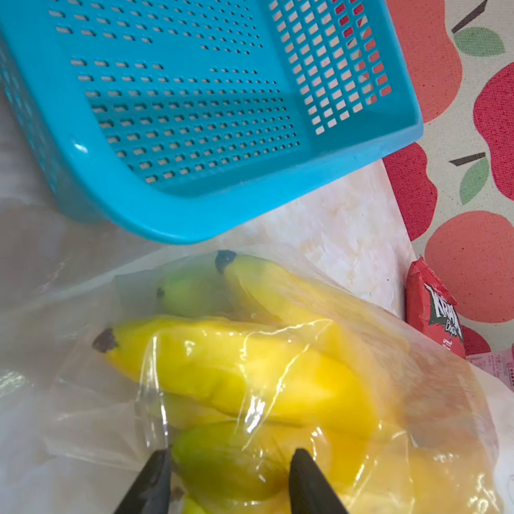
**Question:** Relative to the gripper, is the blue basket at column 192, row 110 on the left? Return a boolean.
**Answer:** True

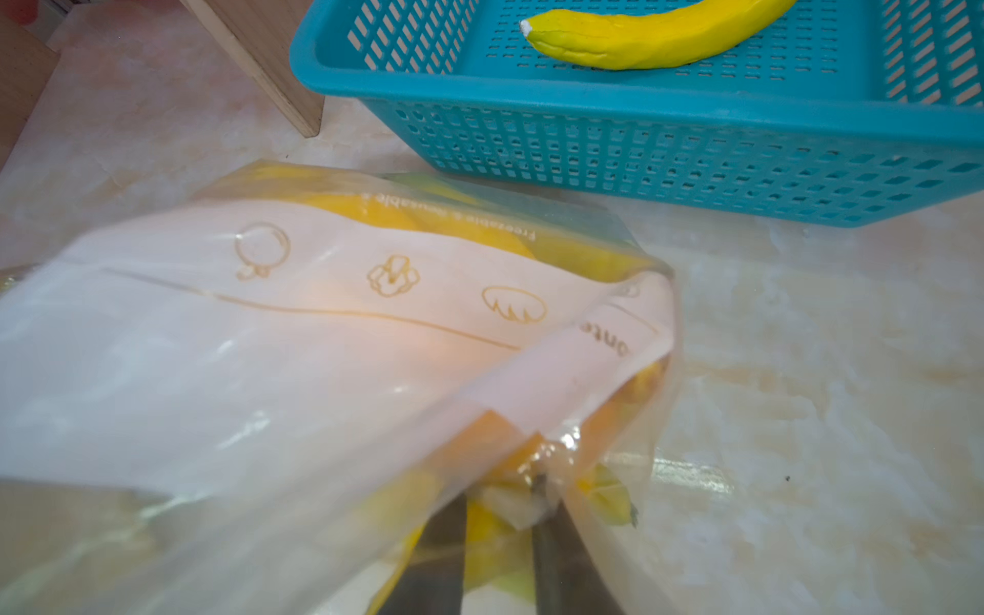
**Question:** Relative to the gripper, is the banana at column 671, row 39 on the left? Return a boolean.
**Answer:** False

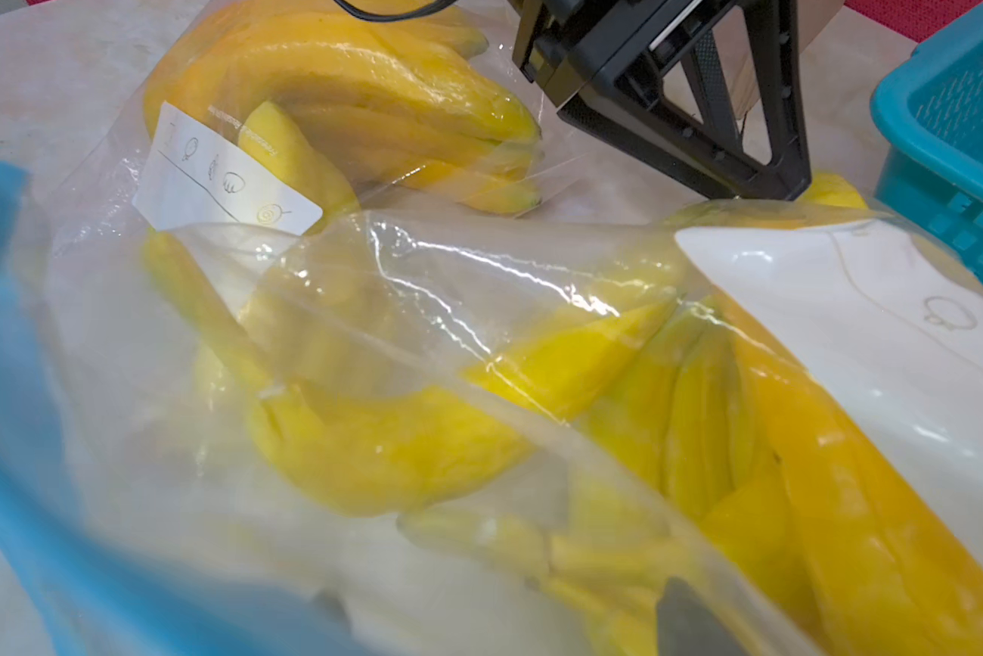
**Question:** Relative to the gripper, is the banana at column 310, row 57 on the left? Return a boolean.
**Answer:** True

